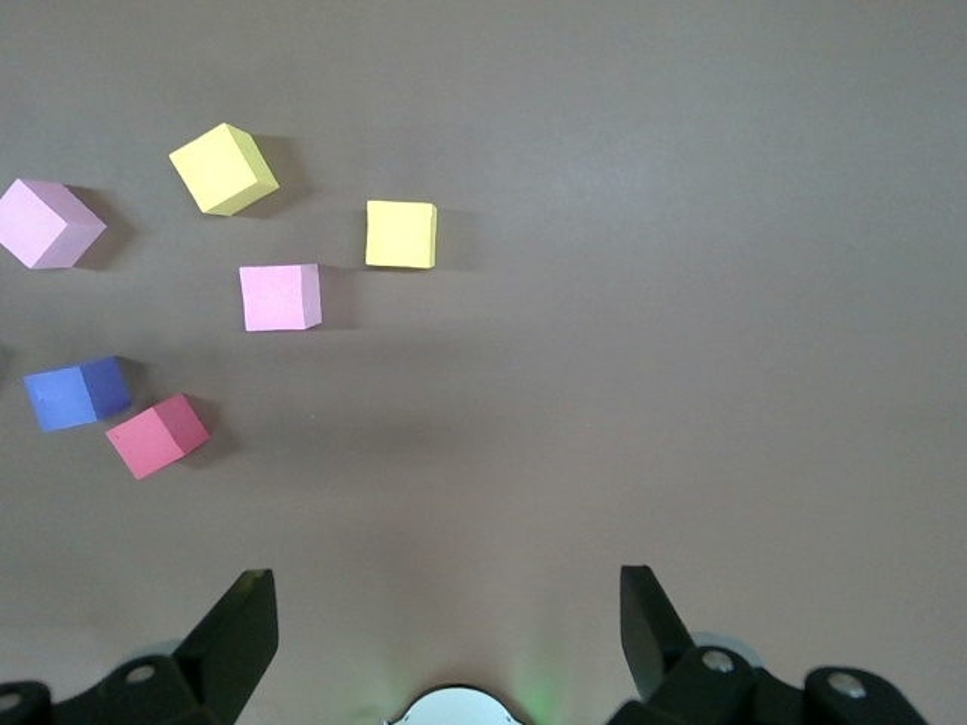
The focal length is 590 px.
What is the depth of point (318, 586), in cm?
69.4
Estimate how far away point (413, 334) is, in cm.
63.1
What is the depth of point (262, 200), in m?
0.606
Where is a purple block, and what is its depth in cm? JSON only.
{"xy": [49, 227], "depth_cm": 55.5}
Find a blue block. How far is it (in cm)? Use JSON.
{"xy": [82, 393], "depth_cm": 57.9}
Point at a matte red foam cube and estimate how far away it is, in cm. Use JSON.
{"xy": [162, 434], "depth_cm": 59.0}
